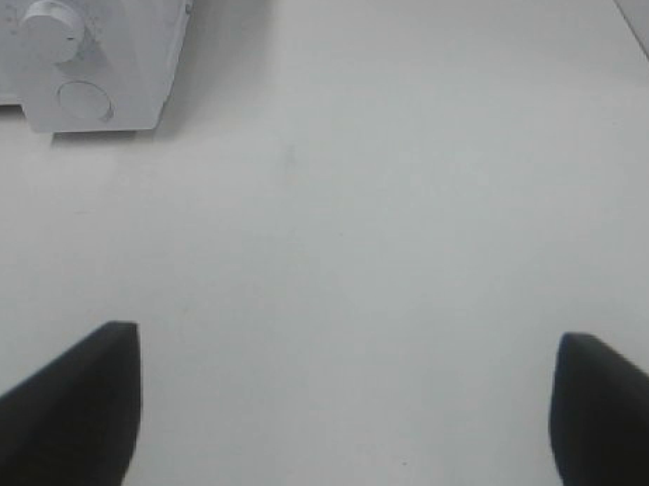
Measured from the camera, the closer of point (87, 288) and point (114, 412) is point (114, 412).
In camera coordinates, point (578, 433) has a depth of 114 mm.
In this image, the depth of point (80, 474) is roughly 96 mm.
Of the pair point (83, 124) and point (648, 308), the one farther out is point (83, 124).
